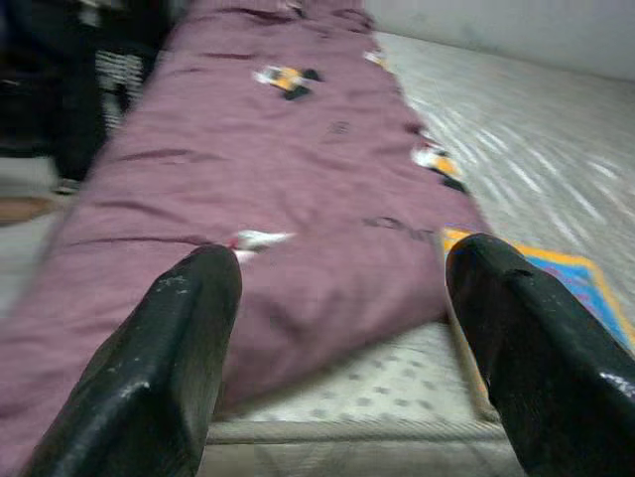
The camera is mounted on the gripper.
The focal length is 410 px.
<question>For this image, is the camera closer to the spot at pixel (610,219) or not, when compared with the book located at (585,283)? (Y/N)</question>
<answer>N</answer>
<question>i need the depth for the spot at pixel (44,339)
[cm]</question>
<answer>25.2 cm.</answer>
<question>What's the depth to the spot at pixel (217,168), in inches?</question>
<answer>Approximately 17.8 in.</answer>
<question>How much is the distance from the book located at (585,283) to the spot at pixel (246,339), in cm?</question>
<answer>I get 36.1 cm.</answer>
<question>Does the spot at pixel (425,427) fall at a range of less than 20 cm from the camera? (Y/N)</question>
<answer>N</answer>
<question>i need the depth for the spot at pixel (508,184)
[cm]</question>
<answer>It's 61.4 cm away.</answer>
